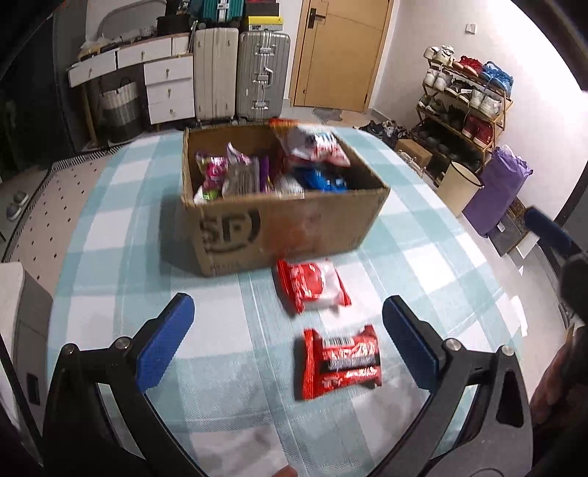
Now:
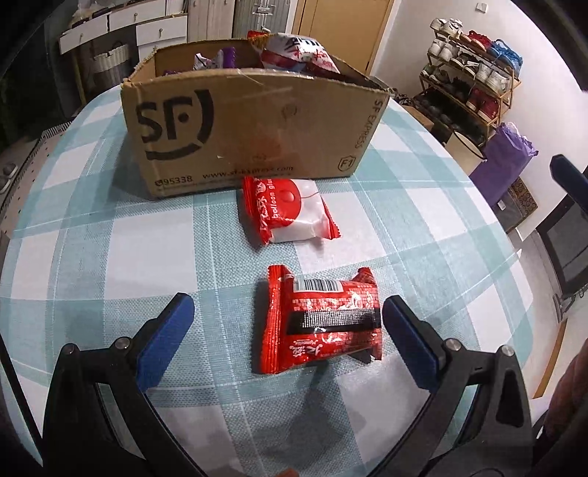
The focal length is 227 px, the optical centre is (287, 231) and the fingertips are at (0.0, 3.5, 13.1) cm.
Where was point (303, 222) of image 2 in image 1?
[325, 296]
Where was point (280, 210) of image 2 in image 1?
[309, 290]
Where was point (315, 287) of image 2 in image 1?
[336, 342]
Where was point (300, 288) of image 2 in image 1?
[326, 345]
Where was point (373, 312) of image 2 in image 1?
[374, 356]
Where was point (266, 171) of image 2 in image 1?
[294, 255]
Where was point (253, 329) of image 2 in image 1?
[294, 371]
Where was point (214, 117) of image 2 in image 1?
[260, 226]
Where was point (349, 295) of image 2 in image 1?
[358, 346]
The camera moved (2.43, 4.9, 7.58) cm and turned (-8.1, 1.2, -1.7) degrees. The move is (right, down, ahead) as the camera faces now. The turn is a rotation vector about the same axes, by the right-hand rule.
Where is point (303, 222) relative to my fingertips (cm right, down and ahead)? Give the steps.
Same point in image 1: (325, 296)
Lens distortion: too large to triangulate
Depth by eye ≈ 18.5 cm
Right of the camera = (x - centre x) × depth / focal length = (303 - 287) × 18.5 / 227 = 1.3 cm
Down from the camera = (y - centre y) × depth / focal length = (222 - 231) × 18.5 / 227 = -0.7 cm
Offset = (right, down, depth) - fingertips = (1.3, -0.7, 18.5) - (0.0, 3.5, 13.1) = (1.3, -4.2, 5.4) cm
Is that point where the fingertips would close? no
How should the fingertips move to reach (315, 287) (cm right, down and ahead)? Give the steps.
Same point in image 1: (336, 342)
Lens distortion: too large to triangulate
Depth by eye ≈ 14.4 cm
Right of the camera = (x - centre x) × depth / focal length = (315 - 287) × 14.4 / 227 = 1.8 cm
Down from the camera = (y - centre y) × depth / focal length = (287 - 231) × 14.4 / 227 = 3.6 cm
Offset = (right, down, depth) - fingertips = (1.8, 3.6, 14.4) - (0.0, 3.5, 13.1) = (1.8, 0.1, 1.3) cm
Is that point where the fingertips would close? maybe
